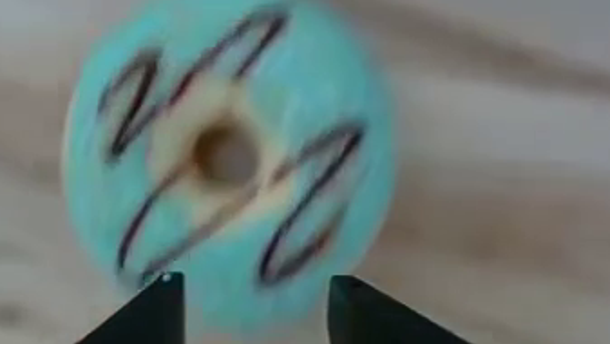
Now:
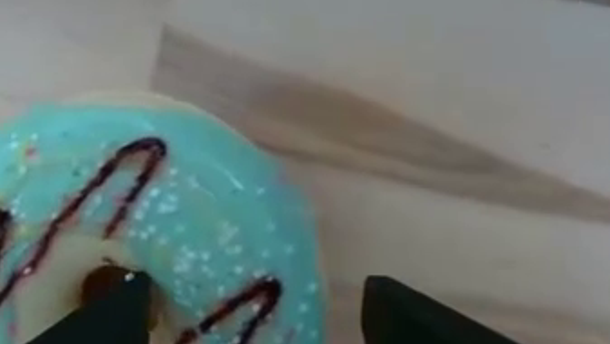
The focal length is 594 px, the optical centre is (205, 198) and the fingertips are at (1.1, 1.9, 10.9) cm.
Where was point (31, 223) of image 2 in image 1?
[177, 65]
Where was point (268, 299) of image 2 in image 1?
[351, 143]
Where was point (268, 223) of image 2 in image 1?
[359, 77]
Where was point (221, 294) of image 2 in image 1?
[319, 131]
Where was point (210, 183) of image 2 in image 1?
[319, 46]
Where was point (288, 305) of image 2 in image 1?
[367, 148]
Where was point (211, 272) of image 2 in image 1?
[313, 114]
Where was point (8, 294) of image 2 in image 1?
[149, 121]
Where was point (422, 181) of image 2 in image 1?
[469, 72]
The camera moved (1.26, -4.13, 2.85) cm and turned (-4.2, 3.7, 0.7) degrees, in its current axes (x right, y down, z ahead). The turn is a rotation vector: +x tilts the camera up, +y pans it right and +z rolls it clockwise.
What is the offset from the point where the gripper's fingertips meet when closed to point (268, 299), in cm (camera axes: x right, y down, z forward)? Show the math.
In image 1: (351, 143)
Lens distortion: small
Without the rotation = (351, 143) rotated by (4.2, -3.7, -0.7) degrees = (311, 98)
Parallax in y = 98 − 299 = -201 px
Pixels from centre = 98 − 198 = -100 px
Depth = (focal length × move down − pixels from centre × move ahead) / parallax = (594 × (-4.13) − (-100) × 2.85) / (-201) = (-2453.22 − (-285)) / (-201) = -2168.22 / (-201) = 10.8 cm
Right of the camera = (x − centre x) × depth / focal length = (268 − 205) × 10.8 / 594 = 1.1 cm
Down from the camera = (y − centre y) × depth / focal length = (299 − 198) × 10.8 / 594 = 1.8 cm
From the fingertips = (right, down, depth) − fingertips = (1.1, 1.8, 10.8) − (1.1, 1.9, 10.9) = (0.0, -0.1, -0.1) cm
Is that point where the fingertips would close? yes
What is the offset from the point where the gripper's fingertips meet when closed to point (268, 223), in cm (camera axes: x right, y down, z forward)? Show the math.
In image 1: (359, 77)
Lens distortion: small
Without the rotation = (359, 77) rotated by (4.2, -3.7, -0.7) degrees = (319, 31)
Parallax in y = 31 − 223 = -192 px
Pixels from centre = 31 − 198 = -167 px
Depth = (focal length × move down − pixels from centre × move ahead) / parallax = (594 × (-4.13) − (-167) × 2.85) / (-192) = (-2453.22 − (-475.95)) / (-192) = -1977.27 / (-192) = 10.3 cm
Right of the camera = (x − centre x) × depth / focal length = (268 − 205) × 10.3 / 594 = 1.1 cm
Down from the camera = (y − centre y) × depth / focal length = (223 − 198) × 10.3 / 594 = 0.4 cm
From the fingertips = (right, down, depth) − fingertips = (1.1, 0.4, 10.3) − (1.1, 1.9, 10.9) = (0.0, -1.5, -0.6) cm
Is that point where the fingertips would close? maybe
